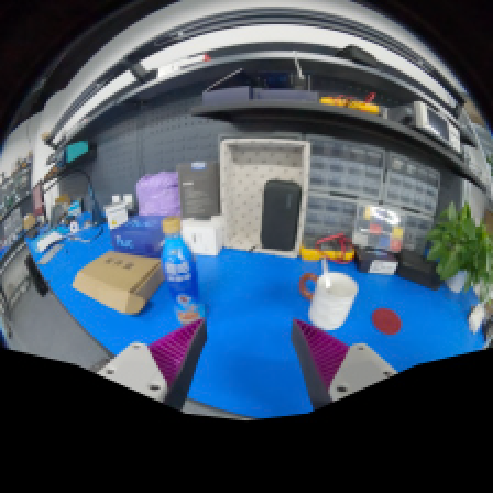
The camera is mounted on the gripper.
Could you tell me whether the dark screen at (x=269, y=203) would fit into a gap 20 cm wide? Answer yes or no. yes
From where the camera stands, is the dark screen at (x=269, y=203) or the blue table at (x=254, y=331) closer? the blue table
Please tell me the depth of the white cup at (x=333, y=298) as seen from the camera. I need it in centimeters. 30.0 cm
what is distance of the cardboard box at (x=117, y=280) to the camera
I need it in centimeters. 36.9 cm
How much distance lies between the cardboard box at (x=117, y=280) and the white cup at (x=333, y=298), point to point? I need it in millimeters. 457 mm
